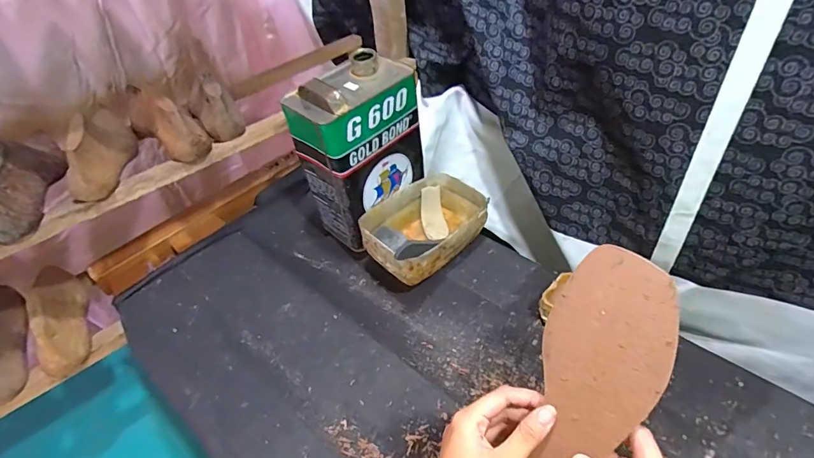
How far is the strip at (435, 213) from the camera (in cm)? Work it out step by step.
Opposite edges: (427, 186), (437, 240)
Real size ≈ 8.8 cm
Size in the image = √((437 - 427)² + (240 - 186)²) = 55 px
Focal length ≈ 430 px
Depth = focal length · real size / size in the image = 430 · 8.8 / 55 = 68.8 cm
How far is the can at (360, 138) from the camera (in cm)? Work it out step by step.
Opposite edges: (360, 48), (358, 251)
Real size ≈ 30.3 cm
Size in the image = √((360 - 358)² + (251 - 48)²) = 203 px
Depth = focal length · real size / size in the image = 430 · 30.3 / 203 = 64.2 cm
